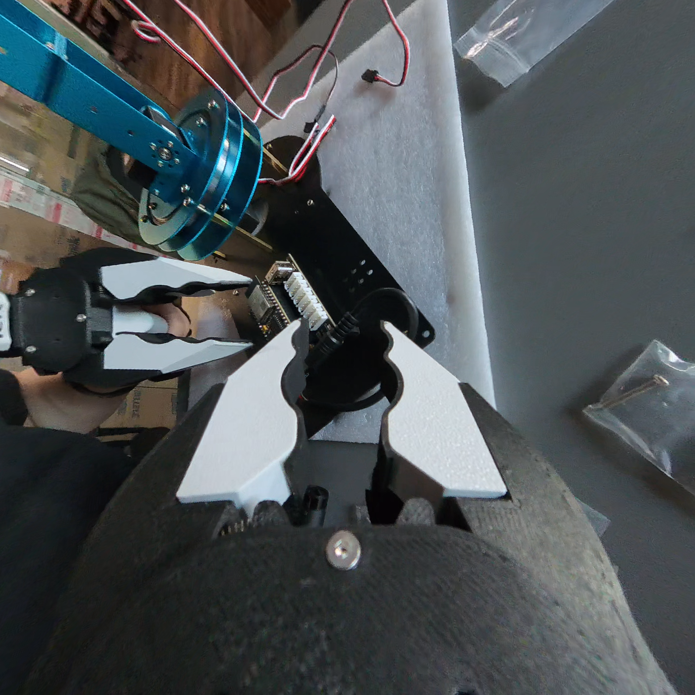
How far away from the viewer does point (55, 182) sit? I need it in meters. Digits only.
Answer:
2.059
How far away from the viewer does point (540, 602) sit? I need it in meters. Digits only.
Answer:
0.044
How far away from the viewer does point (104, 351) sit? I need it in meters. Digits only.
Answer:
0.202
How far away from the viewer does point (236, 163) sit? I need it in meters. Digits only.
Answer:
0.191
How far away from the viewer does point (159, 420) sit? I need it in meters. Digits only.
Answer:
2.086
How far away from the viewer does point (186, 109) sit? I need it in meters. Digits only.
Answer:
0.225
